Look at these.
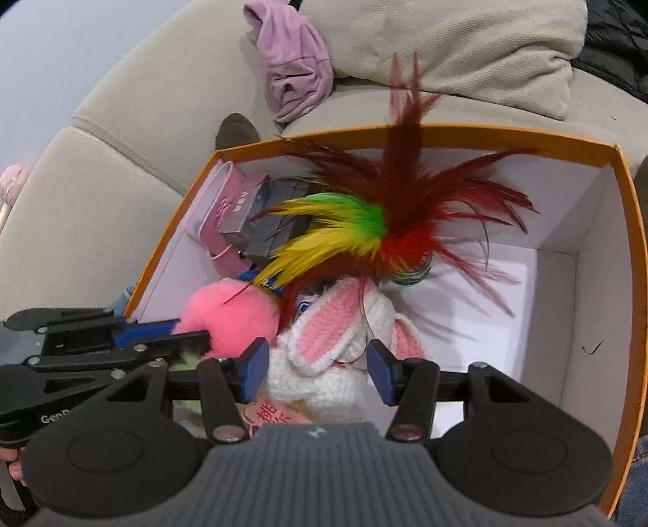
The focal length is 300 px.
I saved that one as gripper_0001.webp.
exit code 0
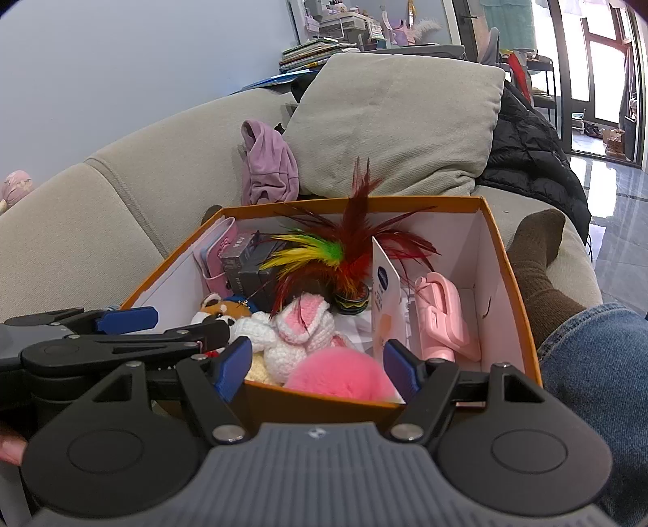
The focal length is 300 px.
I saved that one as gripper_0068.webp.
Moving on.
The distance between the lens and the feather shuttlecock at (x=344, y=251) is 281 millimeters.
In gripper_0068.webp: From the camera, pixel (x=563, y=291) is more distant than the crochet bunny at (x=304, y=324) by 53 millimeters.
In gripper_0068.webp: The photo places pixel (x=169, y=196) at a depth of 491 millimeters.
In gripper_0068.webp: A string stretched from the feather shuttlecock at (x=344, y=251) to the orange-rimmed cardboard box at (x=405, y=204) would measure 71 millimeters.
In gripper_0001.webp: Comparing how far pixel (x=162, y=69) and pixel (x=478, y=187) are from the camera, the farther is pixel (x=162, y=69).
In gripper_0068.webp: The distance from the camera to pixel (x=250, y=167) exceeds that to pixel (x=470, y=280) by 255 millimeters.
